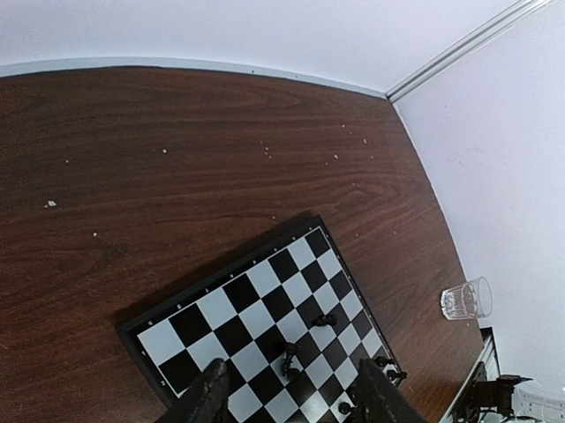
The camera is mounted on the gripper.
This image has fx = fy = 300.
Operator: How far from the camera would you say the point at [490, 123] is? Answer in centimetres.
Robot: 58.6cm
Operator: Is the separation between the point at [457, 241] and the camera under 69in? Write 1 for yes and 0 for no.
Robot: 1
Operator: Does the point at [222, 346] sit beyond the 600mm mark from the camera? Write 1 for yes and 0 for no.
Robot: 0
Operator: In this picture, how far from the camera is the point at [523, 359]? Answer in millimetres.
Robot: 576mm
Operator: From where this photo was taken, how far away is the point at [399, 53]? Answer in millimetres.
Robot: 570mm
